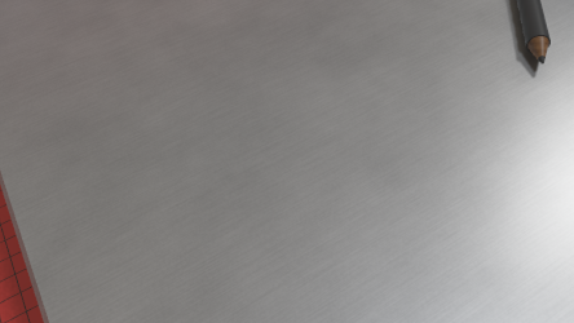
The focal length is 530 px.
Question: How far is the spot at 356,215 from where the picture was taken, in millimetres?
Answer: Close to 176 millimetres.

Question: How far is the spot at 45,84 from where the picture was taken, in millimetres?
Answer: Close to 231 millimetres.

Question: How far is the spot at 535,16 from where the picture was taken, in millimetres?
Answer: Close to 217 millimetres.

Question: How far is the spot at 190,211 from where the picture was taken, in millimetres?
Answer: Close to 183 millimetres.

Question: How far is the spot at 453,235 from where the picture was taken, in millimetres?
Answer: Close to 168 millimetres.

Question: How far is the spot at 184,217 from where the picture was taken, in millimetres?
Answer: Close to 182 millimetres.

